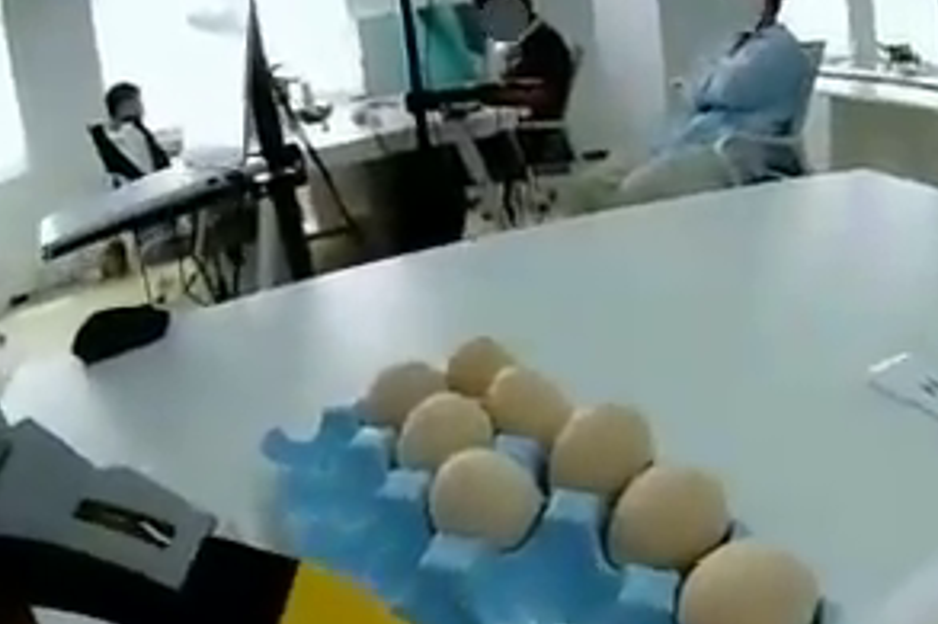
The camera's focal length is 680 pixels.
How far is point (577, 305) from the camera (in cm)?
51.8
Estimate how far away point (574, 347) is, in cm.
45.0
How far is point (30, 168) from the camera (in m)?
3.655
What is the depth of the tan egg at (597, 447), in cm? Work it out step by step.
Actual size ≈ 3.8 cm
Edge pixels: (555, 441), (650, 456)
Apparent size = √((650 - 555)² + (456 - 441)²) = 96 px
Distance from the camera = focal length × actual size / apparent size = 680 × 3.8 / 96 = 26.9 cm
